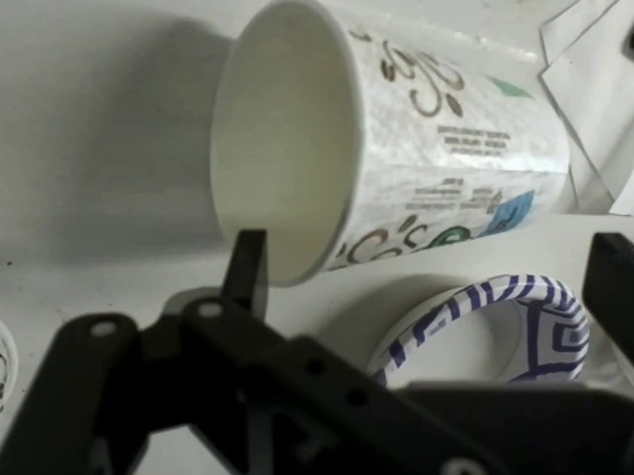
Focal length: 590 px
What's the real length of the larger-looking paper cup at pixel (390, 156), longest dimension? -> Probably 0.114 m.
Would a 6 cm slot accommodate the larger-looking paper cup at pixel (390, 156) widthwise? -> nope
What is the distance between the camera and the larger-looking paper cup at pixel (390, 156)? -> Approximately 0.153 m.
